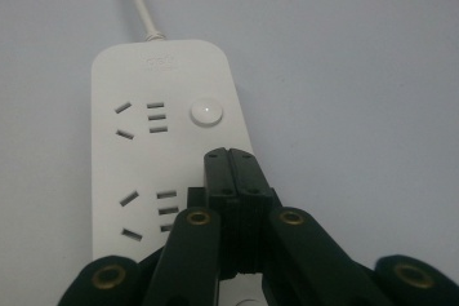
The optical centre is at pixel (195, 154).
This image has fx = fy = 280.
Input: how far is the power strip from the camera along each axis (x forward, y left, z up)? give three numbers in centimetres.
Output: (12.2, 1.2, 1.6)
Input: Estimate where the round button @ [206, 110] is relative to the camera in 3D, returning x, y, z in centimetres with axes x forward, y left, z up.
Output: (12.3, -0.5, 1.9)
